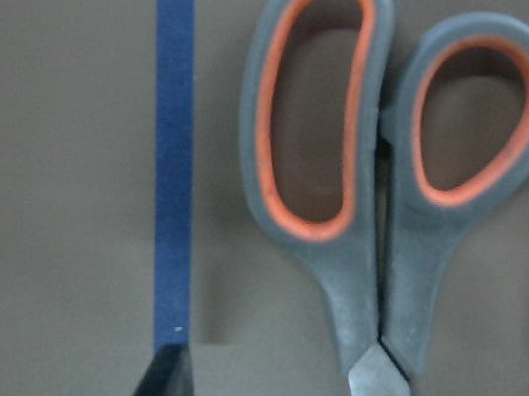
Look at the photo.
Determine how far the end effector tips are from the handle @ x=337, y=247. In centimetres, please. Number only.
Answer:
4
